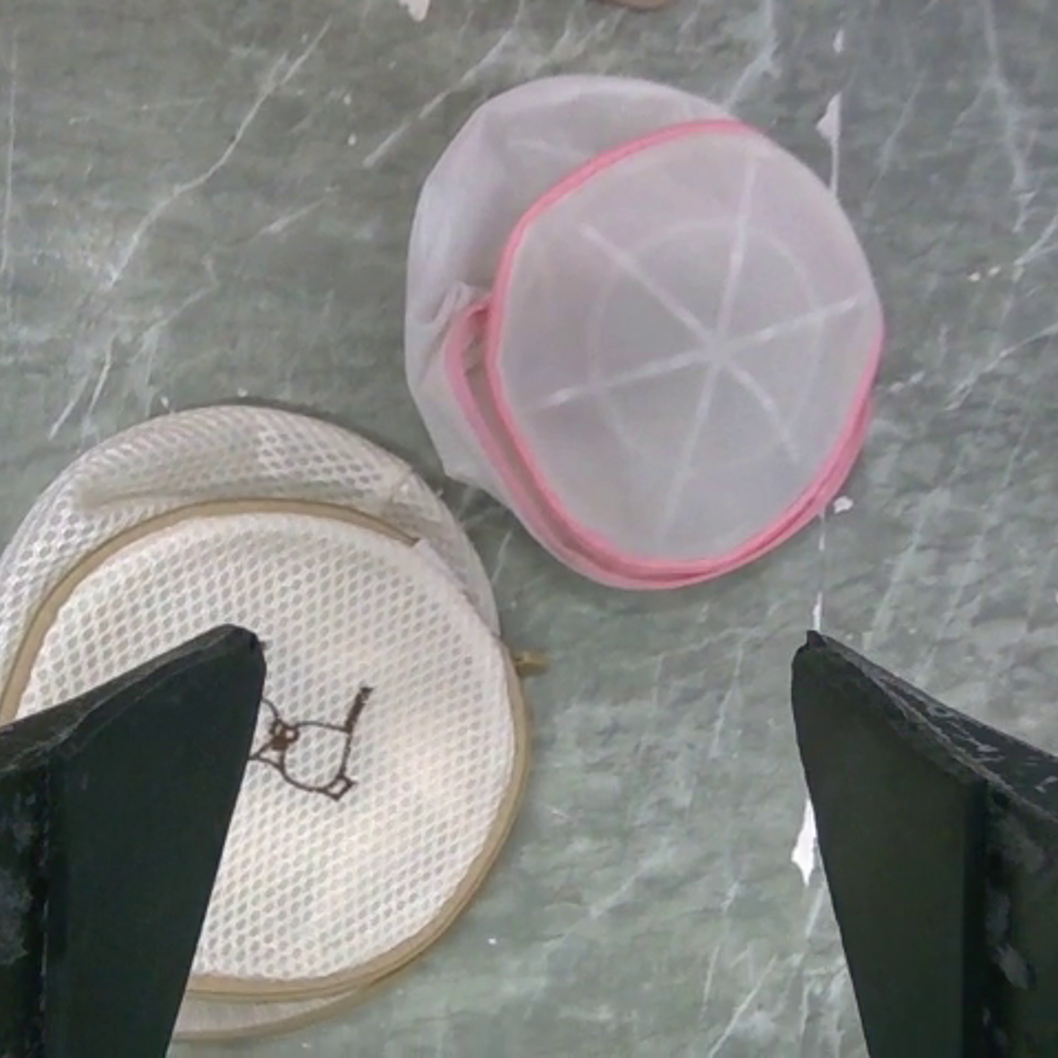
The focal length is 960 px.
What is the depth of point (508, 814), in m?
0.322
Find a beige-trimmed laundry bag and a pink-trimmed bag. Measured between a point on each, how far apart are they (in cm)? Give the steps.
Beige-trimmed laundry bag: at (336, 664), depth ≈ 31.2 cm
Pink-trimmed bag: at (668, 353), depth ≈ 32.7 cm
Gap in the image plane ≈ 15.2 cm
Depth gap = 32.7 - 31.2 = 1.5 cm
Distance = √(gap in the image plane² + depth gap²) = √(15.2² + 1.5²) = 15.3 cm
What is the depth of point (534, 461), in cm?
32.6
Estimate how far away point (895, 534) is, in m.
0.394
